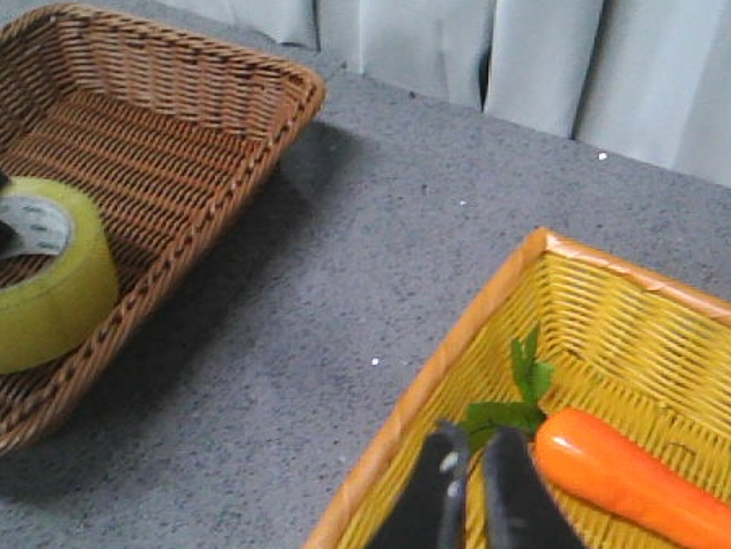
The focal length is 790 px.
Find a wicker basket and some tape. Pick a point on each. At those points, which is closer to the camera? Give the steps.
Wicker basket: pixel (163, 121), depth ≈ 59.9 cm
Tape: pixel (15, 328), depth ≈ 42.2 cm
Comparison: 42.2 < 59.9
Answer: tape
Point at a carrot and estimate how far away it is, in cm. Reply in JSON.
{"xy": [583, 455], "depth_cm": 40.1}
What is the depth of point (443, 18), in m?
0.600
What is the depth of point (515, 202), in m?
0.594
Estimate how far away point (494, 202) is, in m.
0.591
